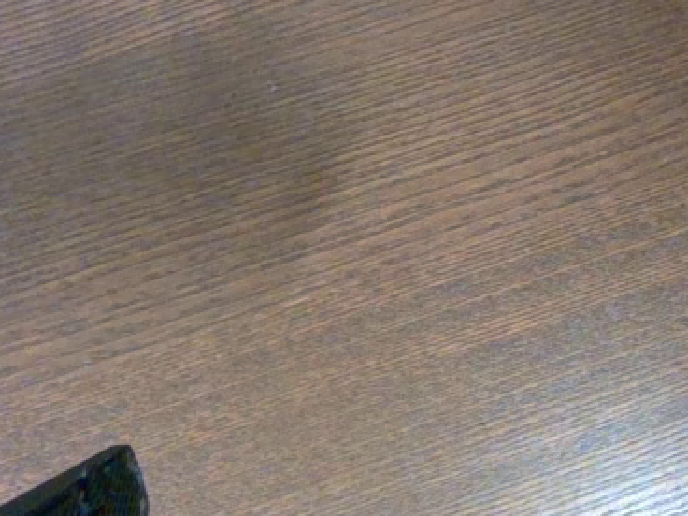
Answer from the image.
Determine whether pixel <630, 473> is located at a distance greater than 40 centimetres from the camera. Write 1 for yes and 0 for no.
0
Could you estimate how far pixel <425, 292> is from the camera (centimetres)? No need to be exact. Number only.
22
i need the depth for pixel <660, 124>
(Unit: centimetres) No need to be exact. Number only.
21
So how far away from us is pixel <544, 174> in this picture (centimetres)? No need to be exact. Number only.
22
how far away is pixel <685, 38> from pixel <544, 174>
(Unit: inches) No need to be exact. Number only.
3
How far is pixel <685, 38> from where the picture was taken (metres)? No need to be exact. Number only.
0.22
